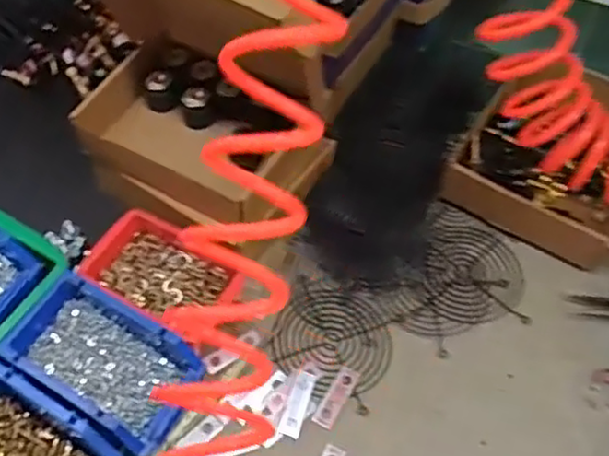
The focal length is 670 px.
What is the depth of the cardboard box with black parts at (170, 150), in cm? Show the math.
Opposite edges: (87, 95), (282, 214)
True size ≈ 25.1 cm
Size in the image = √((282 − 87)² + (214 − 95)²) = 228 px
Distance from the camera = focal length × true size ÷ size in the image = 670 × 25.1 ÷ 228 = 73.8 cm
